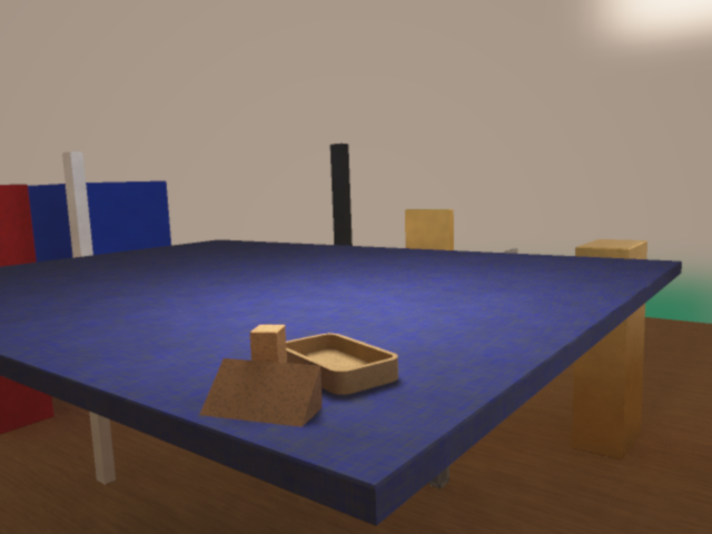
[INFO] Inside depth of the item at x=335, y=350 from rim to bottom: 0.7 in
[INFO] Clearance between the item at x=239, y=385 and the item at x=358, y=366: 1.4 in
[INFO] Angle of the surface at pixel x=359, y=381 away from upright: 0°
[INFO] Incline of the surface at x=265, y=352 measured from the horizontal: 90°
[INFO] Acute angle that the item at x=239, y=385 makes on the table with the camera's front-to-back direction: 70°
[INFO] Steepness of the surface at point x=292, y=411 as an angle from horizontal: 41°
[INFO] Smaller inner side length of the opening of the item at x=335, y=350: 2.8 in
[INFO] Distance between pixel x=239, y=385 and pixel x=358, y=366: 4.6 in
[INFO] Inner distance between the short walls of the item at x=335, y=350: 5.0 in
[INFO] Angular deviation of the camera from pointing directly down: 82°
